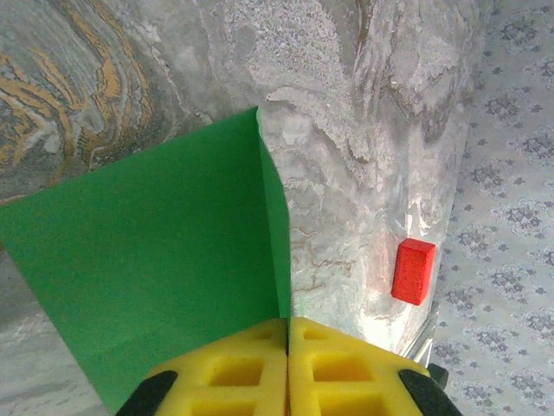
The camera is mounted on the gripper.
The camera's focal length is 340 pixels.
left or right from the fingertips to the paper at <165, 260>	Left.
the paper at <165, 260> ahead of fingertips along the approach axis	1 in.
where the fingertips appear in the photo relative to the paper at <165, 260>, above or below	Below.
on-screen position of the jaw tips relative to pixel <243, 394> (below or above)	Above.
